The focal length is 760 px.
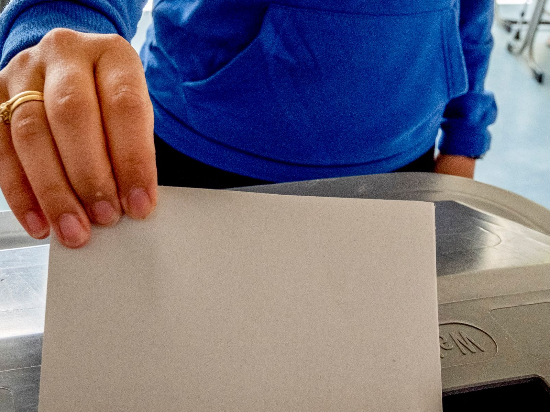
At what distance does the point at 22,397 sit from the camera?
1.59 feet

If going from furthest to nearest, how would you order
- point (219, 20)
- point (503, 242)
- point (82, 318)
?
point (219, 20) → point (503, 242) → point (82, 318)

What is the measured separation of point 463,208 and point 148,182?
0.44m

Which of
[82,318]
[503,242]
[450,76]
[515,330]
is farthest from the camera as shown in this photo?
[450,76]

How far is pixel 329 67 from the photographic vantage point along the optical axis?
854 millimetres

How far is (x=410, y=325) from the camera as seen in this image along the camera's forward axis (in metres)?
0.47

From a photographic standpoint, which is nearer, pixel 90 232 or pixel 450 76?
pixel 90 232

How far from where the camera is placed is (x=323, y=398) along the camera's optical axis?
1.49 feet

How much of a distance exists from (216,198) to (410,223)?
0.12 meters

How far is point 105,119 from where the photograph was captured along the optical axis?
0.42m

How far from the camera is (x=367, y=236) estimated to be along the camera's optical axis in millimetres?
467

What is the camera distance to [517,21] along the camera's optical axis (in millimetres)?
4477

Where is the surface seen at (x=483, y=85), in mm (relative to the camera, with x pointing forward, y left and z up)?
(1139, -314, 183)

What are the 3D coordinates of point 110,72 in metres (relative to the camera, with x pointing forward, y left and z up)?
(0.43, 0.09, 0.08)

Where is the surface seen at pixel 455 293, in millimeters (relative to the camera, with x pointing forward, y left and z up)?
(623, -144, -68)

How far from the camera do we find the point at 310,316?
1.49ft

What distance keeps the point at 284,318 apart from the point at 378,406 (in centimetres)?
8

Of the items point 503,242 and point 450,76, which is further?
point 450,76

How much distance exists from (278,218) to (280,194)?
0.08 m

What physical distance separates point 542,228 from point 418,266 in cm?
35

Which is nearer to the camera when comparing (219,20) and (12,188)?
(12,188)

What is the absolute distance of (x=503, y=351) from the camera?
0.57 meters

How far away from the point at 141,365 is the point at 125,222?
0.08 metres
